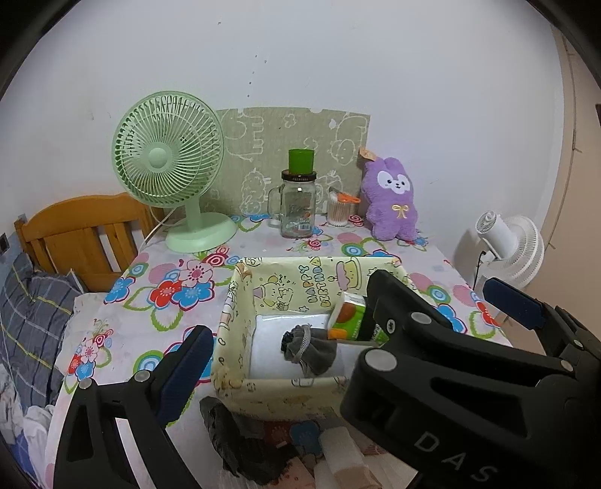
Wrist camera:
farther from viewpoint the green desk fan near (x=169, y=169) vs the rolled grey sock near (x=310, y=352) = green desk fan
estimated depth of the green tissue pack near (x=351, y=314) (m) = 0.24
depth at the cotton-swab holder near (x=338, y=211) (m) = 0.54
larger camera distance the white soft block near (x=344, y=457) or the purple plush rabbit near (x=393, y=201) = purple plush rabbit
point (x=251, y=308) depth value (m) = 0.27
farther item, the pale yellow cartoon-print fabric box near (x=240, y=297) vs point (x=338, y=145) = point (x=338, y=145)
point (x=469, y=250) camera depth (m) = 0.77
